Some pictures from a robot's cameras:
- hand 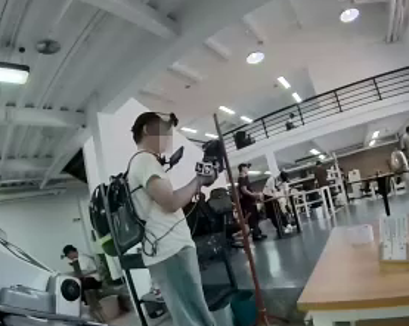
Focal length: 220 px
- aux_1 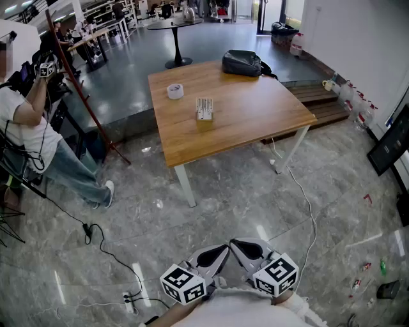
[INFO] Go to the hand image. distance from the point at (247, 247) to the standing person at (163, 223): 0.65m
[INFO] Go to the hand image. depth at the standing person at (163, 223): 1.17m
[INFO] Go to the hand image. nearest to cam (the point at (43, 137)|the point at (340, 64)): the point at (43, 137)
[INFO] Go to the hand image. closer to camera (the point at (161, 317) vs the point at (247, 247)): the point at (247, 247)
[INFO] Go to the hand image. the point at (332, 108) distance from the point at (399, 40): 2.80m
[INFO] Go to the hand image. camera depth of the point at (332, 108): 5.87m
